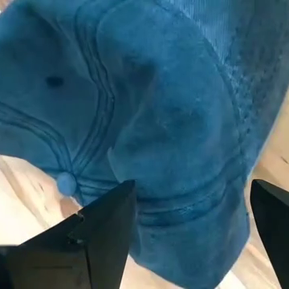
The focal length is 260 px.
required vertical TCP shift to the hat located at <152, 104>, wrist frame:
up: 3.4 cm
TCP approach offset of the hat located at <152, 104>:
1.1 cm
the hat located at <152, 104> horizontal side vs hand:
left
